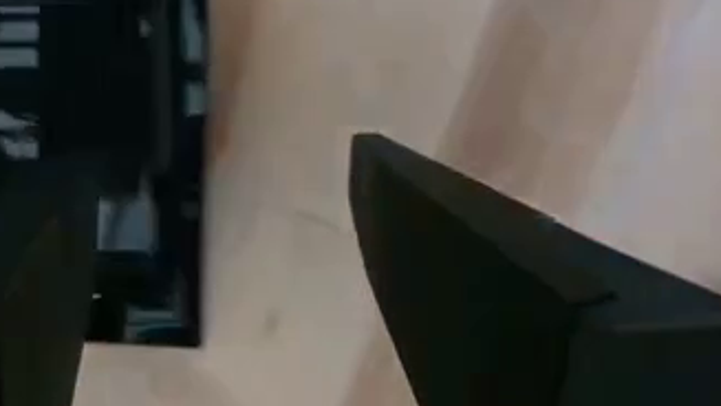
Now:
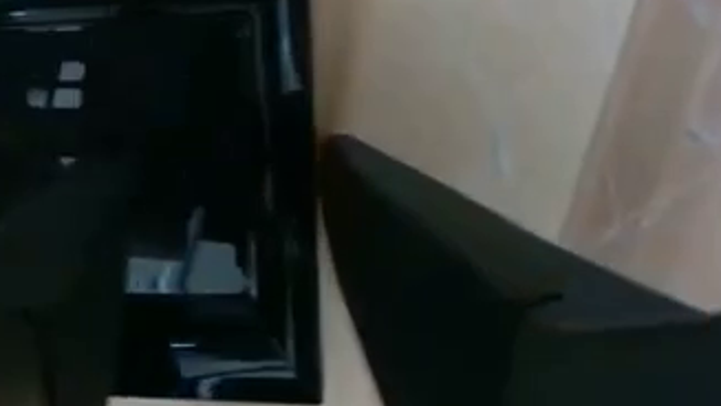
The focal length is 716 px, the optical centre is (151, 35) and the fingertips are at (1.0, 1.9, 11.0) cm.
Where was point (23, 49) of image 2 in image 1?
out of view
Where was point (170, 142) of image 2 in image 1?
[81, 109]
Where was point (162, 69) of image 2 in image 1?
[75, 43]
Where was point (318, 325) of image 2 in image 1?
[199, 275]
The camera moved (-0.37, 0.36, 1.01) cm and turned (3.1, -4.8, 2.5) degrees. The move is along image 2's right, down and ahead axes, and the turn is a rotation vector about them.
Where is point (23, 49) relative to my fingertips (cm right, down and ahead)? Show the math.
Match in image 1: out of view, so can't triangulate
Depth ≈ 10.4 cm
Right of the camera = (x - centre x) × depth / focal length = (23 - 151) × 10.4 / 716 = -1.9 cm
Down from the camera = (y - centre y) × depth / focal length = (49 - 35) × 10.4 / 716 = 0.2 cm
Offset = (right, down, depth) - fingertips = (-1.9, 0.2, 10.4) - (1.0, 1.9, 11.0) = (-2.9, -1.7, -0.6) cm
Between the fingers? no
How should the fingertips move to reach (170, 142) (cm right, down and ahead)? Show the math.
Match in image 1: (81, 109)
Lens distortion: small
With the camera's turn undone = (81, 109) rotated by (-3.1, 4.8, -2.5) degrees = (145, 150)
Shift in x = 145 - 170 = -25 px
Pixels from centre = 145 - 151 = -6 px
Depth = (focal length × move right - pixels from centre × move ahead) / shift = (716 × (-0.37) - (-6) × 1.01) / (-25) = (-264.92 - (-6.06)) / (-25) = -258.86 / (-25) = 10.4 cm
Right of the camera = (x - centre x) × depth / focal length = (170 - 151) × 10.4 / 716 = 0.3 cm
Down from the camera = (y - centre y) × depth / focal length = (142 - 35) × 10.4 / 716 = 1.6 cm
Offset = (right, down, depth) - fingertips = (0.3, 1.6, 10.4) - (1.0, 1.9, 11.0) = (-0.7, -0.3, -0.6) cm
Between the fingers? yes
